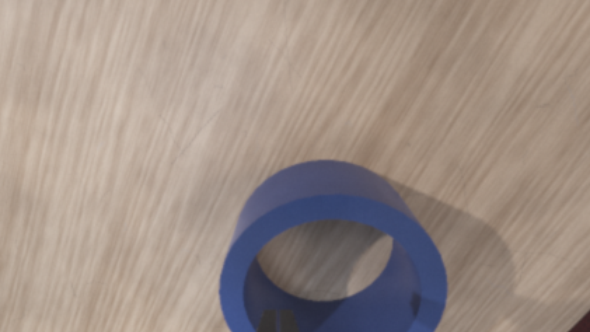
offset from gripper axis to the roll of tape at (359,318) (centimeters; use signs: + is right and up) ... [+4.4, -5.8]
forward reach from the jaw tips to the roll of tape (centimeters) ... 6.7
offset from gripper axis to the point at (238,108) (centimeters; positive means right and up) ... [-1.9, +4.8]
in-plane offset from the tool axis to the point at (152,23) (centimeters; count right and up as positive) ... [-5.8, +8.6]
